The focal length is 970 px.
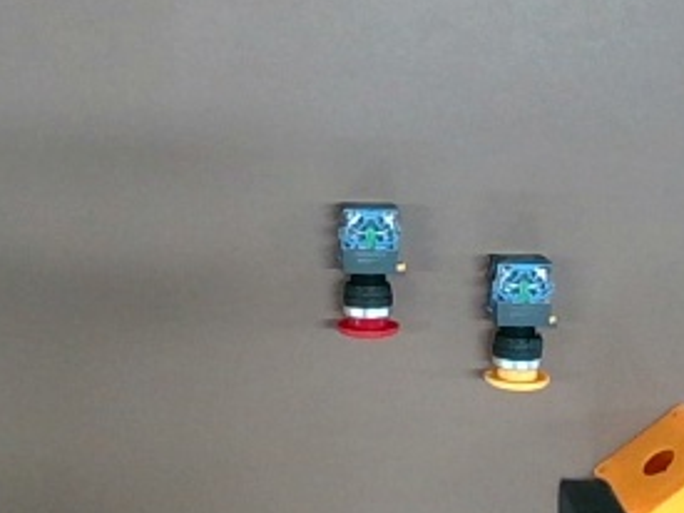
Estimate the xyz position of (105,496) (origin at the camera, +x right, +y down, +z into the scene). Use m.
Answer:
(-0.147, 0.148, 0.618)

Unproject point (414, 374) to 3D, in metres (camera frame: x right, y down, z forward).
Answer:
(0.044, 0.071, 0.605)

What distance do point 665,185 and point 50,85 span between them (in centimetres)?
37.2

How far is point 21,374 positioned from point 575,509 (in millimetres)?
493

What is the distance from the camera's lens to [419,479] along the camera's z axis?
62.1 cm

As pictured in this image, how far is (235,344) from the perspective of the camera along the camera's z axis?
598mm

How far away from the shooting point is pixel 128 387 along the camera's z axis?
23.70 inches

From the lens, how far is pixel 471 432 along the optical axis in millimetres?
615

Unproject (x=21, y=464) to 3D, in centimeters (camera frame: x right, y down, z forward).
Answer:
(-19.9, 12.7, 61.2)

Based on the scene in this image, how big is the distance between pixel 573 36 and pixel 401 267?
171 mm

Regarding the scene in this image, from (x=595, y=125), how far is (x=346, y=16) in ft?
0.533

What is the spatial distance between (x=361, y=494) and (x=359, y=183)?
0.197 meters

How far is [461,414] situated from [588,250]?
0.128 m

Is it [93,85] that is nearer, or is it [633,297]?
[93,85]

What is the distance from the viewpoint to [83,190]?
22.56 inches

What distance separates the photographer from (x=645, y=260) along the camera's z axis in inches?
23.28

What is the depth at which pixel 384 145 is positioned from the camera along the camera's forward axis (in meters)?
0.572

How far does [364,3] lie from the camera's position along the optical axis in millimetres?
551

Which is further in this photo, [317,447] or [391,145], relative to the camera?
[317,447]

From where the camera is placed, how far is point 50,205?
57.5 centimetres

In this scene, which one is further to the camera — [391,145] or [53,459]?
[53,459]
